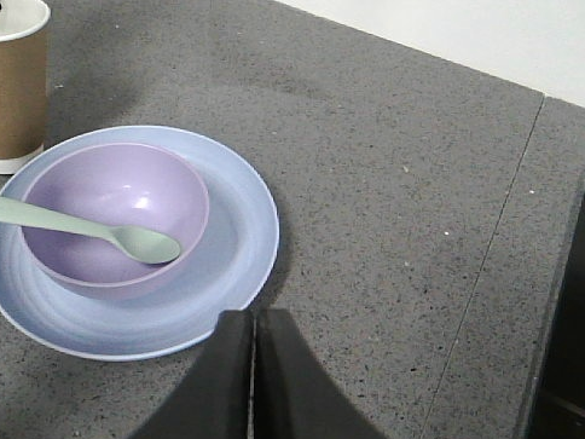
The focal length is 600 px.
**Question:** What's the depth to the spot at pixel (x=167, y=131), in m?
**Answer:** about 0.516 m

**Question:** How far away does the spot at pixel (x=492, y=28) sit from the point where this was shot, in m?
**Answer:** about 0.627 m

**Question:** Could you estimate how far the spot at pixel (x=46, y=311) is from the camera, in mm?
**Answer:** about 409 mm

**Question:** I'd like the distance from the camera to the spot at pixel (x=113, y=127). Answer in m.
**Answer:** about 0.511 m

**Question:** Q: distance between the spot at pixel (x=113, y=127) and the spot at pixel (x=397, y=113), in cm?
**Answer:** about 27.7 cm

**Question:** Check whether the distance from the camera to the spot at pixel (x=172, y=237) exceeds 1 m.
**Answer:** no

